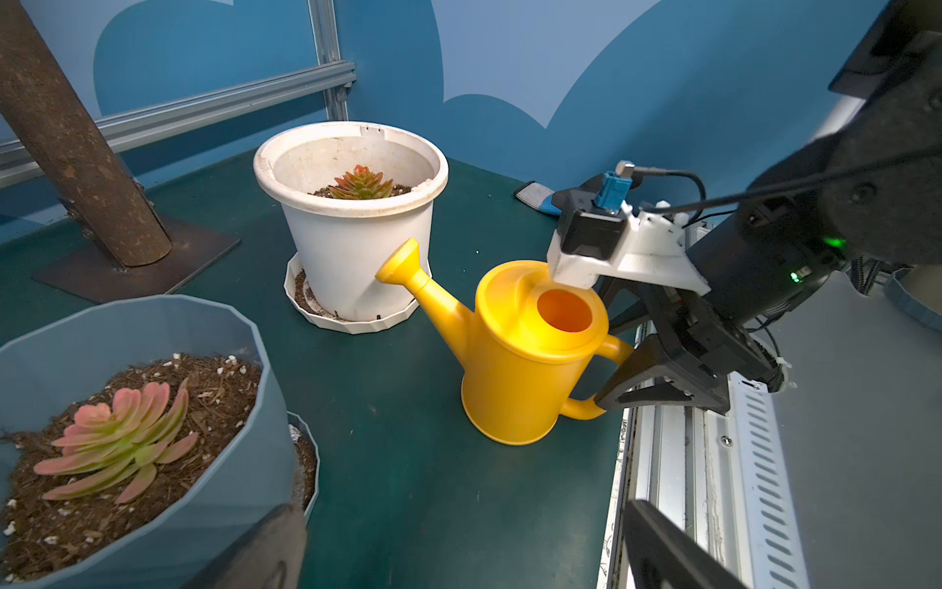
<question>Would moving the gripper 20 inches in its pointing direction leave it still before the reddish succulent at (359, 184)?
[A] No
[B] Yes</question>
<answer>A</answer>
<question>Robot, how far forward along the approach axis is the blue-grey pot at (245, 458) from your fingertips?
[A] 3 inches
[B] 2 inches</question>
<answer>B</answer>
<question>Compute the lateral displacement of the pink succulent at (116, 440) from the center of the fingertips.
[A] right: 7 inches
[B] left: 7 inches</question>
<answer>B</answer>
<question>How far must the end effector move forward until its tips are level with the white pot at (357, 254)?
[A] 4 inches
[B] 9 inches</question>
<answer>B</answer>
<question>Estimate the distance between the fingertips and the yellow watering can at (518, 358).
[A] 3 inches
[B] 5 inches</question>
<answer>B</answer>
